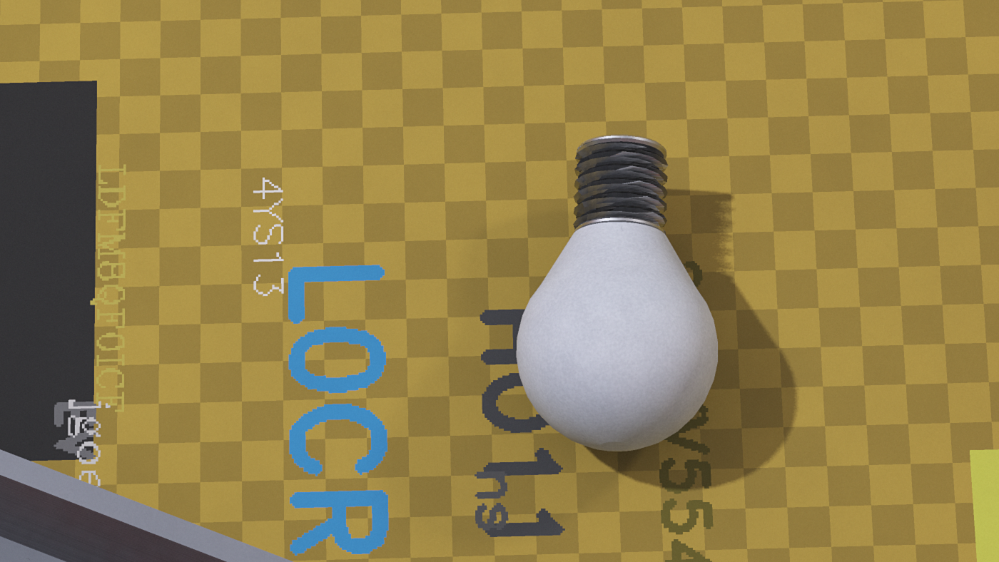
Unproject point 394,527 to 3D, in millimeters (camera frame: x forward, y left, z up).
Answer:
(1095, 29, -68)

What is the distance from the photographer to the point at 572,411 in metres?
1.06

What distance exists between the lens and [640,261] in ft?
3.51

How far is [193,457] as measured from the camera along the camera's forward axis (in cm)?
110.3

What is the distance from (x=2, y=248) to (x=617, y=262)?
180mm

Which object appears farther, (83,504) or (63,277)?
(63,277)

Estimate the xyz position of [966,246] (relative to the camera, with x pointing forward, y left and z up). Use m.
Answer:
(1.121, -0.131, 0.010)

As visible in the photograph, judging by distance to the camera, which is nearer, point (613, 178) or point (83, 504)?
point (83, 504)

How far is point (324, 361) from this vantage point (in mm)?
1112

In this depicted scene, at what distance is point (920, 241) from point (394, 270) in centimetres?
14.8

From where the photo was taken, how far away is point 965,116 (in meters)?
1.13

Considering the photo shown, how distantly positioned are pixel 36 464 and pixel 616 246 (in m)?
0.17

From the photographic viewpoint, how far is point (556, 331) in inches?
41.81

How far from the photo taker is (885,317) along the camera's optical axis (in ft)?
3.65

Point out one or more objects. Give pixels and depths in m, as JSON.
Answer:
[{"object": "bulb", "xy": [618, 311], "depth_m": 1.058}]

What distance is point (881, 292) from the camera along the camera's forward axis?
1117 millimetres

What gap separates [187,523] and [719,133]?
0.689ft
